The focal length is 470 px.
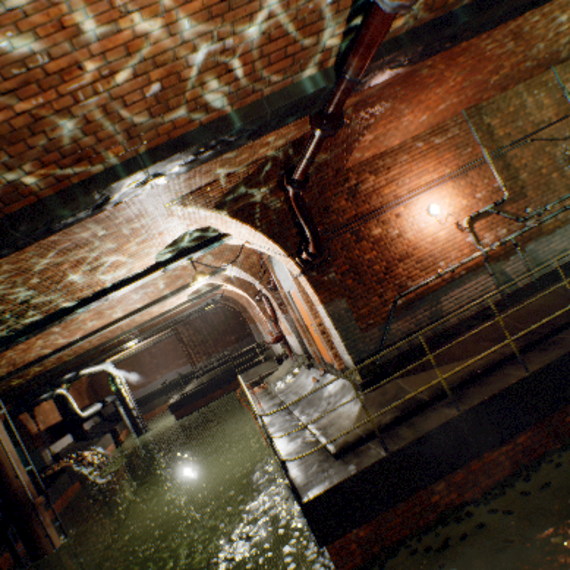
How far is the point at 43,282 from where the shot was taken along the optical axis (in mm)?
7369

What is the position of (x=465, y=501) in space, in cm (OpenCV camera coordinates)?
(265, 322, 697)

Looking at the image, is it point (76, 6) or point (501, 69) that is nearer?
point (76, 6)

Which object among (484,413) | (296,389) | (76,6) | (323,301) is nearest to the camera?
(76,6)

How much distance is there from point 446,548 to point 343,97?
636 cm

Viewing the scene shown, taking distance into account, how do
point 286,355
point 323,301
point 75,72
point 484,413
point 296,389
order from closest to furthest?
point 75,72 < point 484,413 < point 323,301 < point 296,389 < point 286,355

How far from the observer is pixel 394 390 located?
8.72 meters

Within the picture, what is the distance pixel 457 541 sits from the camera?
6906mm

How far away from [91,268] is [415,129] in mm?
6792

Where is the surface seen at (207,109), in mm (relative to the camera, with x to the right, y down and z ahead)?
(-686, -1522, 4112)

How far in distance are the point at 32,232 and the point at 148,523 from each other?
1014 inches

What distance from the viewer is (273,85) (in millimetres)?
4305

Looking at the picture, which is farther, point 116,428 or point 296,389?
point 116,428

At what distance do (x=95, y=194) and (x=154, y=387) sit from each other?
40611 millimetres

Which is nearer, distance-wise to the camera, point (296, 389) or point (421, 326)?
point (421, 326)

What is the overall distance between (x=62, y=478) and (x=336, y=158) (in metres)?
21.0

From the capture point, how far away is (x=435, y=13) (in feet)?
15.2

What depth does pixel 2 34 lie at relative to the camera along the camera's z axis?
2606 mm

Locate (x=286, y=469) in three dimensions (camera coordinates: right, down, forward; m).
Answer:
(0.01, 3.22, 8.04)

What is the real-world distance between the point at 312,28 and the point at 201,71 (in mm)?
1007

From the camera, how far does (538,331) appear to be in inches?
335

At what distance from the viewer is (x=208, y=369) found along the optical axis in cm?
3304

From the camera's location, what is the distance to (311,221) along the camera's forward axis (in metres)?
7.62
